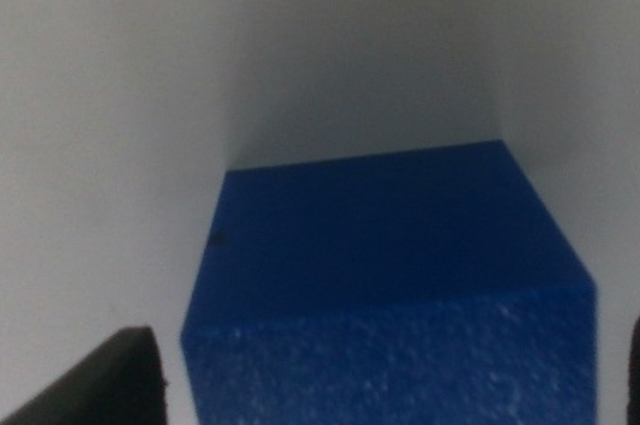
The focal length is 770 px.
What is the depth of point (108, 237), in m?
0.13
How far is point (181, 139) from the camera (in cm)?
12.9
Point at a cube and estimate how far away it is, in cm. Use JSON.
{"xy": [388, 302], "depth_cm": 8.6}
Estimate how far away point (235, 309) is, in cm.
8.8
